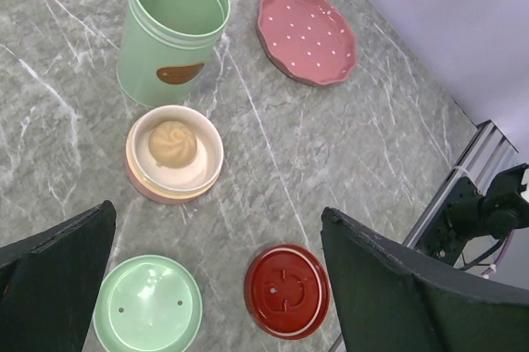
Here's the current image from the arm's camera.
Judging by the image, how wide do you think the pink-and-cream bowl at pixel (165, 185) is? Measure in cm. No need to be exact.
12
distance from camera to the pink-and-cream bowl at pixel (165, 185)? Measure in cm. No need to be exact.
43
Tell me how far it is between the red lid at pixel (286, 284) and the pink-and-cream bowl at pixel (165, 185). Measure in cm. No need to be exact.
20
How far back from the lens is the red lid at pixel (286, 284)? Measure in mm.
472
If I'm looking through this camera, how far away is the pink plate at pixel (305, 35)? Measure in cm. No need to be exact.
63
